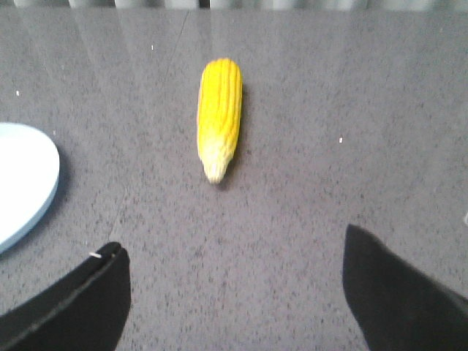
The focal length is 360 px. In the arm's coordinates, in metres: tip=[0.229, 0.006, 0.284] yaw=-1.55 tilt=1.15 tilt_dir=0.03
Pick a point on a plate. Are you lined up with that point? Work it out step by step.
Plate: at (30, 161)
Going straight down, the gripper lands: below the image
Gap right in the image ≈ -0.227 m
Gap up in the image ≈ 0.224 m
Image right, in the arm's axes = (cos(yaw), sin(yaw)) = (cos(-1.55), sin(-1.55)) = (0.021, -1.000)
Image up, in the arm's axes = (-sin(yaw), cos(yaw)) = (1.000, 0.021)
Move = gap right * image right + gap up * image up = -0.227 * (0.021, -1.000) + 0.224 * (1.000, 0.021) = (0.219, 0.232) m
Target = tip + move = (0.229, 0.006) + (0.219, 0.232) = (0.448, 0.238) m
Distance to move = sqrt(0.219^2 + 0.232^2) = 0.319 m
Lined up (within 0.02 m)? 0.319 >= 0.02, so no
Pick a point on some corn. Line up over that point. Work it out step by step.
Corn: at (220, 96)
Going straight down, the gripper lands: below the image
Gap right in the image ≈ -0.020 m
Gap up in the image ≈ 0.276 m
Image right, in the arm's axes = (cos(yaw), sin(yaw)) = (cos(-1.55), sin(-1.55)) = (0.021, -1.000)
Image up, in the arm's axes = (-sin(yaw), cos(yaw)) = (1.000, 0.021)
Move = gap right * image right + gap up * image up = -0.020 * (0.021, -1.000) + 0.276 * (1.000, 0.021) = (0.276, 0.026) m
Target = tip + move = (0.229, 0.006) + (0.276, 0.026) = (0.505, 0.032) m
Distance to move = sqrt(0.276^2 + 0.026^2) = 0.277 m
Already lined up (within 0.02 m)? 0.277 >= 0.02, so no
